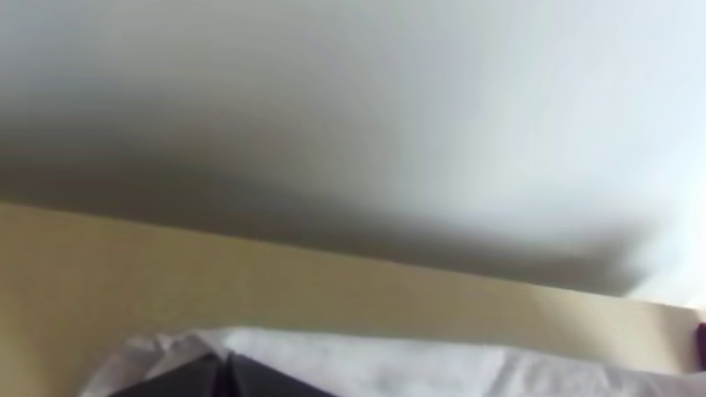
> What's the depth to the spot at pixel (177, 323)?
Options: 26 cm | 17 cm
26 cm
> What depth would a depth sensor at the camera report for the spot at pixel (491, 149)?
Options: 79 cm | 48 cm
48 cm
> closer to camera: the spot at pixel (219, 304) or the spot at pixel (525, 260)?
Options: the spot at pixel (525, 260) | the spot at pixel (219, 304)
the spot at pixel (219, 304)
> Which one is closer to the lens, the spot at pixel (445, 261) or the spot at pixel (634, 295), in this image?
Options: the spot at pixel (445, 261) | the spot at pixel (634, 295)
the spot at pixel (445, 261)
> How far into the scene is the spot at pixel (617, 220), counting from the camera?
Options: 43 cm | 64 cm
64 cm
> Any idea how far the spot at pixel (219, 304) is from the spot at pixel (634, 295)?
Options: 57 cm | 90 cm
90 cm
